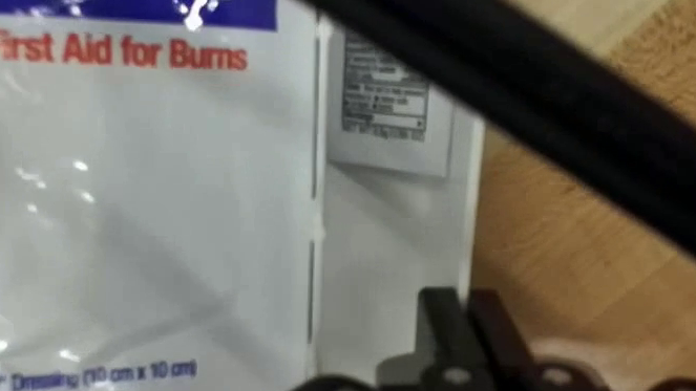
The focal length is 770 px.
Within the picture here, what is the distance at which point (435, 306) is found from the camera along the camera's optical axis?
15.6 centimetres

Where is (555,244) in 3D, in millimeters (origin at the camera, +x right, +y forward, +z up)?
(55, 204, -13)

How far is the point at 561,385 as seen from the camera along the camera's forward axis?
12.3 centimetres

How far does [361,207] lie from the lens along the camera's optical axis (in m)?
0.19

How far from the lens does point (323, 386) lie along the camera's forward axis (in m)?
0.12

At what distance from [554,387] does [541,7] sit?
10.3cm

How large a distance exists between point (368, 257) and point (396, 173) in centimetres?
2.5

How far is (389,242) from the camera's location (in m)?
0.19

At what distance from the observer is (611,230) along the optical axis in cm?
20.4

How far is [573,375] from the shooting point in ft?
0.41

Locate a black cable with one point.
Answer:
[576,123]

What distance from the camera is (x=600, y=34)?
0.19 m

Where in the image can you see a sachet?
(395, 99)

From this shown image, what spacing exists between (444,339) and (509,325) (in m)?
0.01

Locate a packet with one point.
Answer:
[20,188]

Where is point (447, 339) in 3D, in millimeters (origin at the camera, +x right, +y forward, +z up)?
(19, 142, -27)
